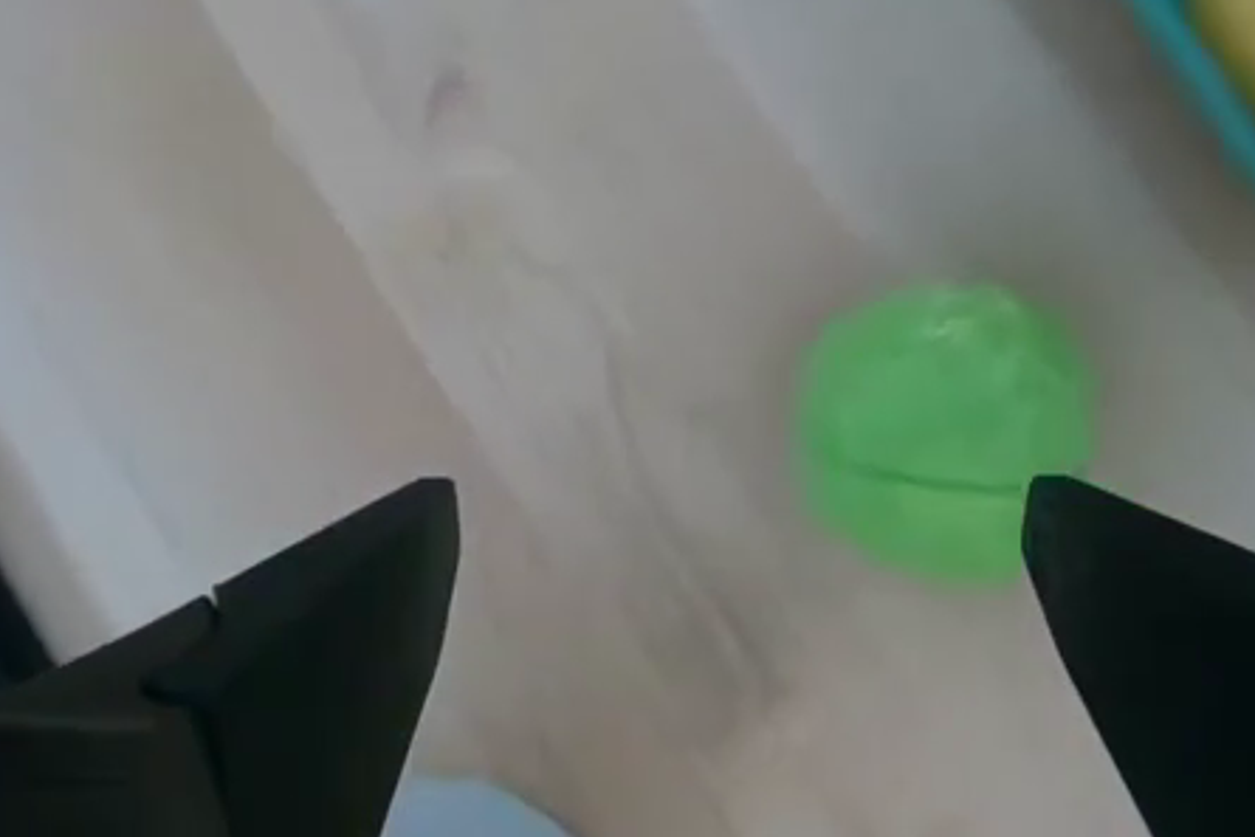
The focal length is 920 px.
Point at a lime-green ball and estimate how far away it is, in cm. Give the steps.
Position in the image: (943, 426)
Opposite edges: (944, 286), (944, 579)
Size in pixels = 579 - 286 = 293 px
Real size ≈ 4.6 cm
Distance = focal length * real size / size in pixels = 920 * 4.6 / 293 = 14.4 cm
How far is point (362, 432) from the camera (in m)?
0.215
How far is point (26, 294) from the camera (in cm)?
24.3
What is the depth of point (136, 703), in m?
0.058
